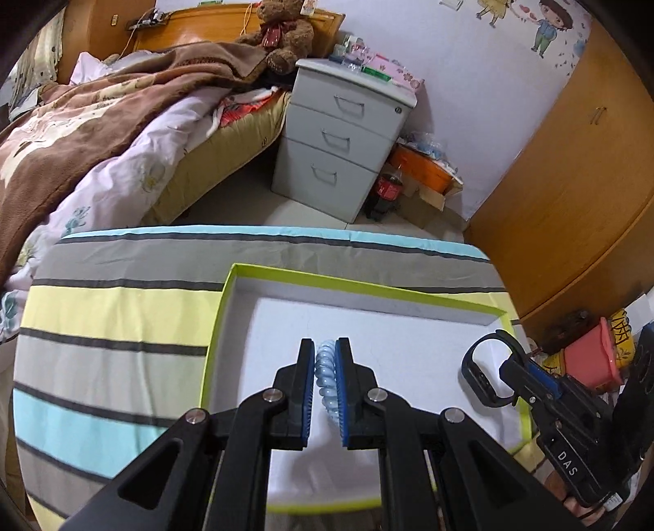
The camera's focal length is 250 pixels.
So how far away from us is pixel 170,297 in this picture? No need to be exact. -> about 7 in
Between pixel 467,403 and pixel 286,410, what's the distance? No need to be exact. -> about 8 in
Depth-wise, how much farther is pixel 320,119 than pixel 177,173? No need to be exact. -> about 10 in
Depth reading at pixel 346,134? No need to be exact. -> about 29 in
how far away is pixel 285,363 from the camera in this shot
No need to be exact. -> about 7 in
